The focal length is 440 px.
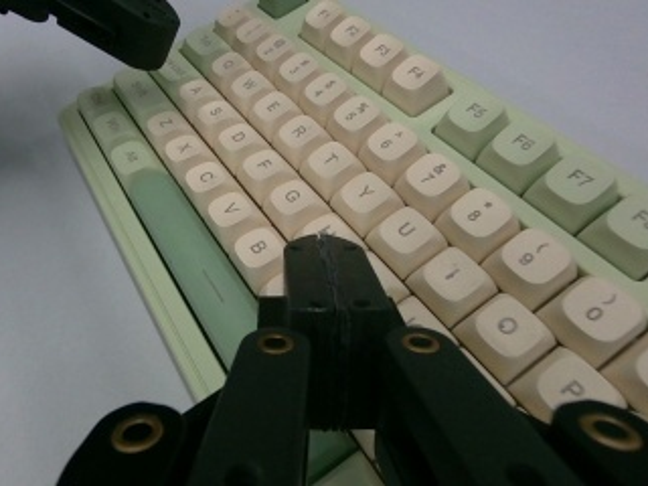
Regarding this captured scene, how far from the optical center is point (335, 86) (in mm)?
166

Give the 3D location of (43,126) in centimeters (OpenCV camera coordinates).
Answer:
(-15.3, -6.4, 22.5)

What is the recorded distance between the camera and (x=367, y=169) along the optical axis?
15.2cm

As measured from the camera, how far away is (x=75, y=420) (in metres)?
0.14

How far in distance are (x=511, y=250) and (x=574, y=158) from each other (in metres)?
0.03

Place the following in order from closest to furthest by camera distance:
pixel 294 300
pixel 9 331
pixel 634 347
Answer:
pixel 294 300 → pixel 634 347 → pixel 9 331

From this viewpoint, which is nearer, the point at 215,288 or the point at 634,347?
the point at 634,347

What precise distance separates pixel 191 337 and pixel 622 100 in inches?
7.90

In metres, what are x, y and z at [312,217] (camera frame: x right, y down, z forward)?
(-0.004, -0.008, 0.139)

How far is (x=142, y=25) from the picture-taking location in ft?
0.48

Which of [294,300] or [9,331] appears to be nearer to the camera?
[294,300]

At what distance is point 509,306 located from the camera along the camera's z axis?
11.6 centimetres

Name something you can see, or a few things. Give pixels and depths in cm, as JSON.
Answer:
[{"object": "keys", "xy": [339, 122], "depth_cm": 15.8}]

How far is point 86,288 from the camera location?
0.17 meters

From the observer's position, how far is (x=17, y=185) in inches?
7.91

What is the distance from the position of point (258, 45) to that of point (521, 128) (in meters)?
0.12

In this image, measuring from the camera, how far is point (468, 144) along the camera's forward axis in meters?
0.15

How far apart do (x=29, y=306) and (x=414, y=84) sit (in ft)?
0.55
